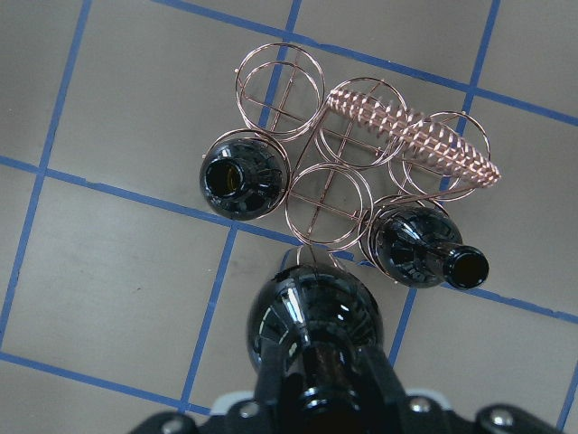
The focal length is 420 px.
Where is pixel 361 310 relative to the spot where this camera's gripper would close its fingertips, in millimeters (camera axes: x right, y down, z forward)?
(23, -12, 48)

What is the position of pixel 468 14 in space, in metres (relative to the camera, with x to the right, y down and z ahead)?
(0.213, -0.244, 0.509)

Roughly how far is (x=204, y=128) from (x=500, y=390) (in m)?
0.500

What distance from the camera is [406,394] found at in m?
0.118

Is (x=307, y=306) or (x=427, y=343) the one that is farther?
(x=427, y=343)

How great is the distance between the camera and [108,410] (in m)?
0.528

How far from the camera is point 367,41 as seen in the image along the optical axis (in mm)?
509

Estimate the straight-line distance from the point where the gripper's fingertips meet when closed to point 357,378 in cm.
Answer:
2.7

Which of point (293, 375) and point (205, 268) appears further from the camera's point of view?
point (205, 268)

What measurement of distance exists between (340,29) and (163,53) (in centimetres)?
21.7

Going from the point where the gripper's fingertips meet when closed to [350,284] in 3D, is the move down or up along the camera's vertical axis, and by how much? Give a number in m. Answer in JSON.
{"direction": "up", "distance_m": 0.024}

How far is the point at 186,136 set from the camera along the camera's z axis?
0.512 metres

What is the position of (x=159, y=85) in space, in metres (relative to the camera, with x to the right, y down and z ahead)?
(-0.165, -0.157, 0.508)

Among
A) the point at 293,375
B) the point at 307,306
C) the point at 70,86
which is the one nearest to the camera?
the point at 293,375

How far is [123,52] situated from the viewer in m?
0.506

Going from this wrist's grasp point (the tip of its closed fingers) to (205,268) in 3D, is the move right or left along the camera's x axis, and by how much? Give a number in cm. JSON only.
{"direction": "left", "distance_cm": 12.2}

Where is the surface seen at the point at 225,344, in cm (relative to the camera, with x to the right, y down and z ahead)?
(-8.7, 16.3, 52.6)

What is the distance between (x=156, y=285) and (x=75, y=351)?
133 millimetres

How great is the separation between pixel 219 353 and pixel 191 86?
333mm

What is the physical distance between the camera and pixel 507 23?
1.675ft

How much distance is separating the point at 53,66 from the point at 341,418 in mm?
546

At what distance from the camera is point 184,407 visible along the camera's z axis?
1.739ft

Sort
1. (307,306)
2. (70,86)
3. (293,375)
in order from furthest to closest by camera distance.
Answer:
(70,86) → (307,306) → (293,375)

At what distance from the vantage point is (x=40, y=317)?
0.521 meters

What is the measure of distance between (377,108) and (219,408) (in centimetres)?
14.7

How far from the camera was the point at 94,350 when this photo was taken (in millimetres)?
524
